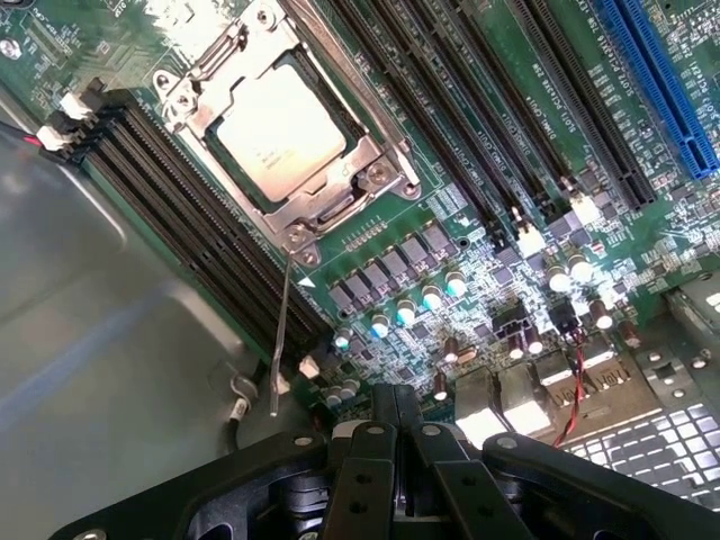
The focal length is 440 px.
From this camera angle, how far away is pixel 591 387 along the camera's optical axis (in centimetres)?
18.9

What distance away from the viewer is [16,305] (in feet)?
0.517

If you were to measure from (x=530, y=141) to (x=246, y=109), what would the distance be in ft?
0.356

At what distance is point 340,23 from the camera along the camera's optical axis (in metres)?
0.158

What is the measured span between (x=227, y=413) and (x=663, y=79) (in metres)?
0.219

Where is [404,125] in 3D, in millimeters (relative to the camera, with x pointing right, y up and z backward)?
(17, 58, -171)

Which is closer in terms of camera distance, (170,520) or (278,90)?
(170,520)

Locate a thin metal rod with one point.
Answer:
(279, 338)

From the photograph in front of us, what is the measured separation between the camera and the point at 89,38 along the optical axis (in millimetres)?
180

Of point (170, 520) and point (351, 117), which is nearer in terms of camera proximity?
point (170, 520)

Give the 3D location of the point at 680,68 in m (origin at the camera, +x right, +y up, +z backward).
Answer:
(0.108, 0.070, -0.147)

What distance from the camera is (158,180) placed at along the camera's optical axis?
0.197 metres

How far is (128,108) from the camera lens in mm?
185

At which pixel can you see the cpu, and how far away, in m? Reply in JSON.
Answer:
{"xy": [279, 129], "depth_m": 0.174}

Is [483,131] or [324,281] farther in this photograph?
[324,281]

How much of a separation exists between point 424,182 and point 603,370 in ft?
0.359

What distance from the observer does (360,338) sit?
0.722 feet

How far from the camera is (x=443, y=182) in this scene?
0.179 m

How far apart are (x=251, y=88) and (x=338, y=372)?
0.142 metres
